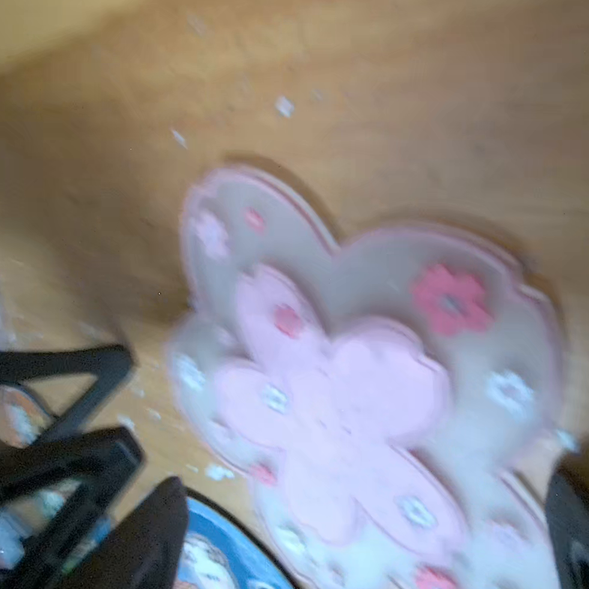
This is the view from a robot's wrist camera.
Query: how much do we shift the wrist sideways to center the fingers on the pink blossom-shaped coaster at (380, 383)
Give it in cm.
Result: right: 0.7 centimeters
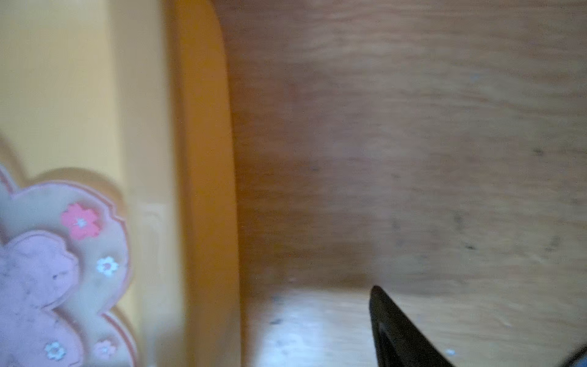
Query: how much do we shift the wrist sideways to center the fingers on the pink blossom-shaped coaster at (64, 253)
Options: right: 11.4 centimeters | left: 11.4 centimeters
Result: left: 11.4 centimeters
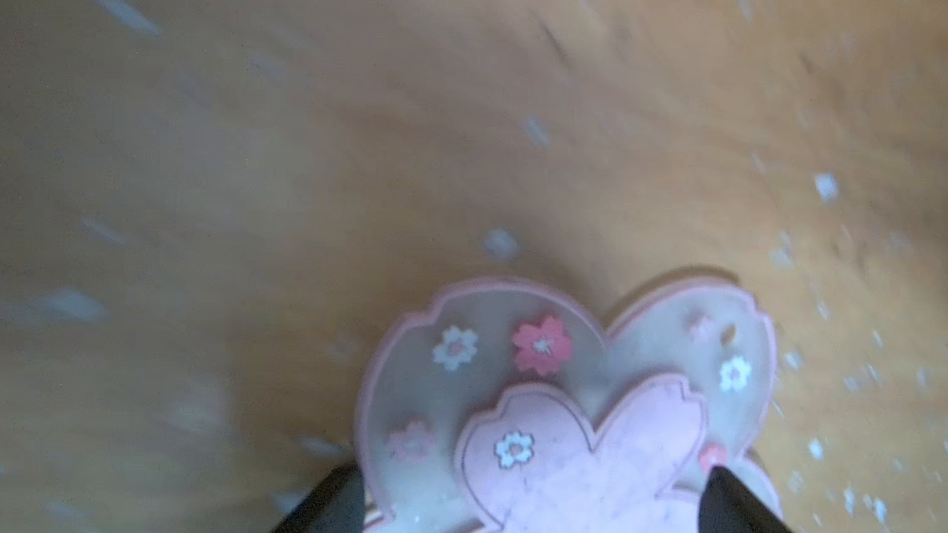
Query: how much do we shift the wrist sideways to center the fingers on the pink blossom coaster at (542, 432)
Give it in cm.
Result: right: 0.8 centimeters
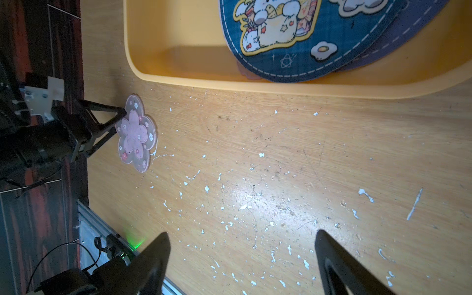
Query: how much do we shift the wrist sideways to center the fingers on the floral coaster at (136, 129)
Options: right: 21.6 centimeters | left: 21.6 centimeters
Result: left: 21.6 centimeters
